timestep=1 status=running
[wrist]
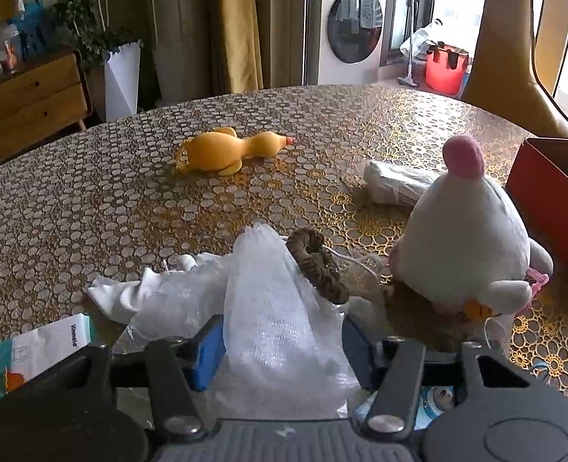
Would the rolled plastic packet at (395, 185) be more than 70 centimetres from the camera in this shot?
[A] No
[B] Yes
[A]

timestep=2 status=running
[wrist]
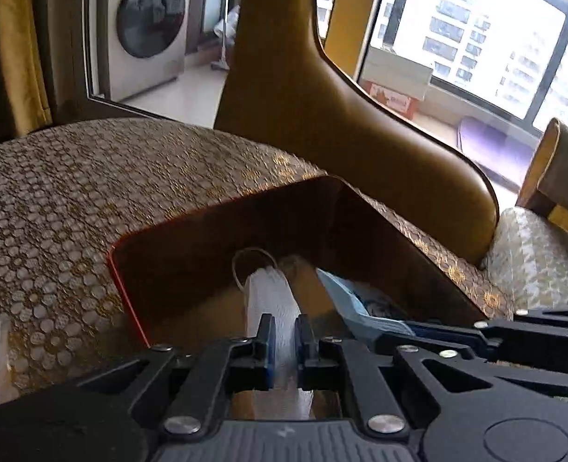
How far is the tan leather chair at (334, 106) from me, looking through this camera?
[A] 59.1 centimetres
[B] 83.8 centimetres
[A]

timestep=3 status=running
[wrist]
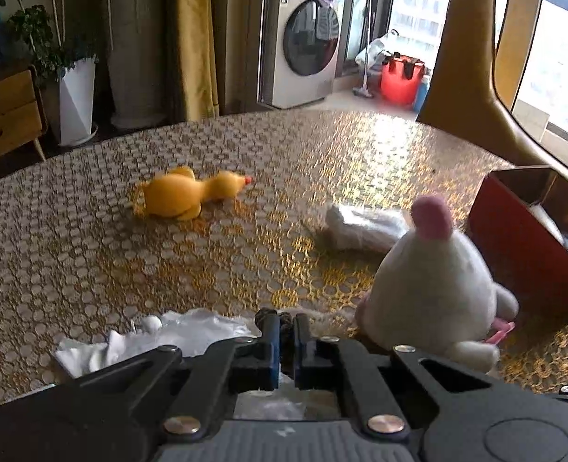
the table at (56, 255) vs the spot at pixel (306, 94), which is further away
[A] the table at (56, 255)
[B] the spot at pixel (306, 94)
[B]

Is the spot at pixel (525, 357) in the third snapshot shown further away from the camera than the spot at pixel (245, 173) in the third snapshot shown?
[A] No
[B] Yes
[A]

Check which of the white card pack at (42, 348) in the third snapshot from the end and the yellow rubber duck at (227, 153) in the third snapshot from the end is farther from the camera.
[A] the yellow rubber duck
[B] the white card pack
[A]

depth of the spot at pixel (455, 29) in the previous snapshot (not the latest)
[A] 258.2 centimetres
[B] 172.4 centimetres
[B]

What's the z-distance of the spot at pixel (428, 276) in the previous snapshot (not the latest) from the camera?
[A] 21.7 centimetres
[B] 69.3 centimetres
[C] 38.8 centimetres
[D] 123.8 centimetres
[A]

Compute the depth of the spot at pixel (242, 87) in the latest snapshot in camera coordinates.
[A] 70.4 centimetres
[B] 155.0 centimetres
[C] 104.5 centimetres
[B]

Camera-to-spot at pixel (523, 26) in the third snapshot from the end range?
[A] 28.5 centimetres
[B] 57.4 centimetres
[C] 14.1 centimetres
[B]

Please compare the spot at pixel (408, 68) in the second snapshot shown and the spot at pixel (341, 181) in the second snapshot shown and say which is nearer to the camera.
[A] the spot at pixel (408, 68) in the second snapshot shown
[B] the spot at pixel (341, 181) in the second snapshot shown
[B]

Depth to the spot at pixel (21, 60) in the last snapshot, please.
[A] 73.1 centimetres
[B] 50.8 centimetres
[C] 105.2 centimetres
[C]

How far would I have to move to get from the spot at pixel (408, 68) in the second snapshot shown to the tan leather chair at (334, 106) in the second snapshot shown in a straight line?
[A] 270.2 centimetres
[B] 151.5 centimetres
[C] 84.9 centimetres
[B]

